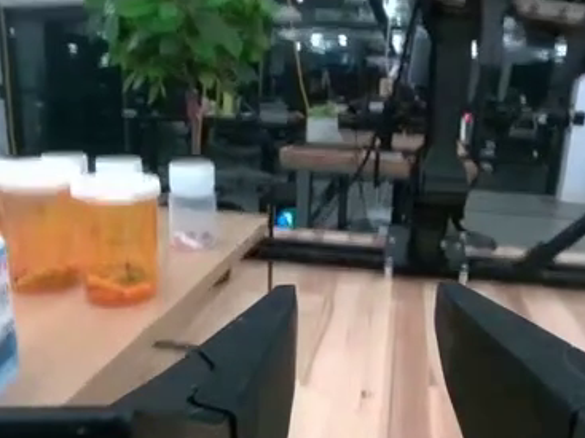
The small white bottle at pixel column 190, row 171, left or right of the fingertips, and how much?
Answer: left by 10.3 cm
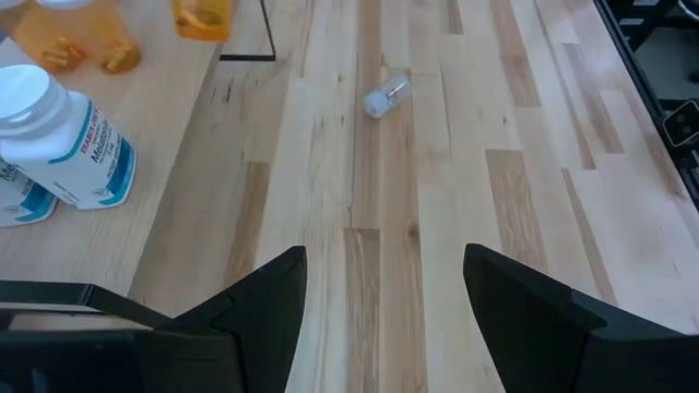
The orange bottle at pixel column 27, row 22, left or right of the fingertips, and how much?
Answer: left by 25.8 cm
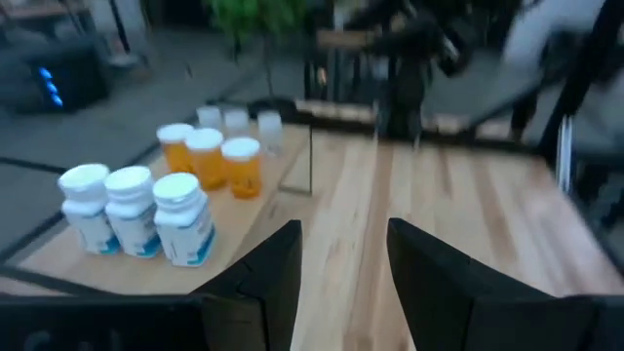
The small white bottle at pixel column 182, row 218, left or right of the fingertips, and how much?
Answer: left by 12.6 cm
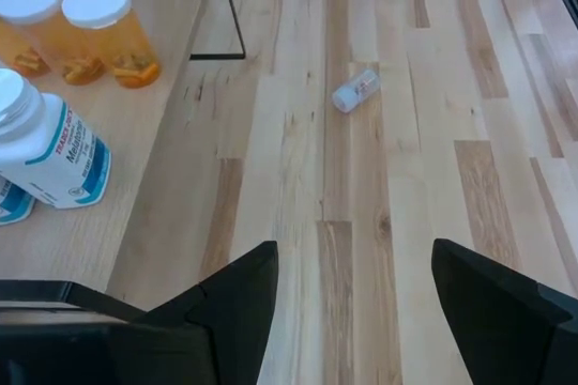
The orange bottle at pixel column 104, row 17, left or right of the fingertips, and how much?
Answer: left by 16.3 cm
